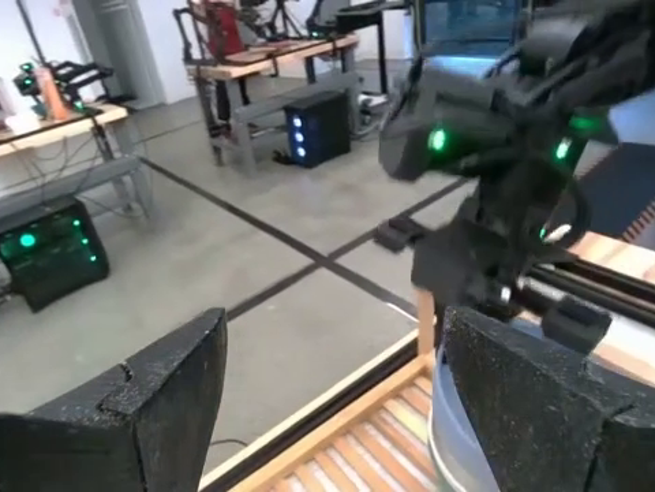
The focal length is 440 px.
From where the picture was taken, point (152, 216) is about 316.4 centimetres away.
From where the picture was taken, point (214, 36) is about 338.0 centimetres away.
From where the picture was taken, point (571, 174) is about 30.6 centimetres away.
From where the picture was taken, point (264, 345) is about 194.5 centimetres away.
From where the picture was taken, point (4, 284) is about 257.6 centimetres away.
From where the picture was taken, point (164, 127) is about 552.4 centimetres away.
